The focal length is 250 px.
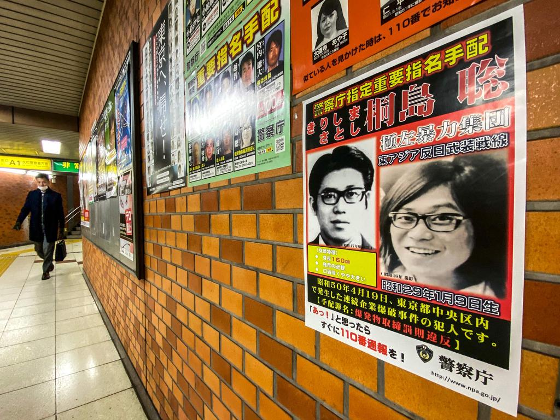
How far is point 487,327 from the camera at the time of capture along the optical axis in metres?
0.36

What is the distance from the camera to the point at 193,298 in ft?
3.83

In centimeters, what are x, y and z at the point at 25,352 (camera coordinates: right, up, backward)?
(-250, -140, -242)

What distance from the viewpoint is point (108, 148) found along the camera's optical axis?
2607 mm

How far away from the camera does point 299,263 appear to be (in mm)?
638

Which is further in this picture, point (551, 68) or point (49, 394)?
point (49, 394)

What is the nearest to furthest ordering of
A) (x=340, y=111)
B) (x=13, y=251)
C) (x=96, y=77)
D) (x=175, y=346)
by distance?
(x=340, y=111)
(x=175, y=346)
(x=96, y=77)
(x=13, y=251)

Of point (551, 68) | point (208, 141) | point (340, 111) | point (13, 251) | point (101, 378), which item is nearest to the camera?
point (551, 68)

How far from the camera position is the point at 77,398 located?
1.85 metres

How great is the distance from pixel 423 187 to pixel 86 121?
5.97 m

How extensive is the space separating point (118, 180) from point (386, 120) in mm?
2397

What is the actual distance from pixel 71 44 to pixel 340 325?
4.90 m

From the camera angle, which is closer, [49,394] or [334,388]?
[334,388]

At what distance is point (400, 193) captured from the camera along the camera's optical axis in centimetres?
44

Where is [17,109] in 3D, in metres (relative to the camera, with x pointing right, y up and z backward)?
(-5.64, 2.15, -5.30)

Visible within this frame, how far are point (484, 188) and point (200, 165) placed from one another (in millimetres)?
960

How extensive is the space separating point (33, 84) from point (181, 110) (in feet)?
17.4

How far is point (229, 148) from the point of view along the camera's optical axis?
874mm

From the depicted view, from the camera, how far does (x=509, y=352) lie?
1.11ft

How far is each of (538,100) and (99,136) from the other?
153 inches

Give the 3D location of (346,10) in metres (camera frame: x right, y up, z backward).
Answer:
(0.14, 0.42, -0.52)

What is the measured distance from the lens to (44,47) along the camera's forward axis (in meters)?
3.46

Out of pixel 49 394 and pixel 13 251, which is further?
pixel 13 251
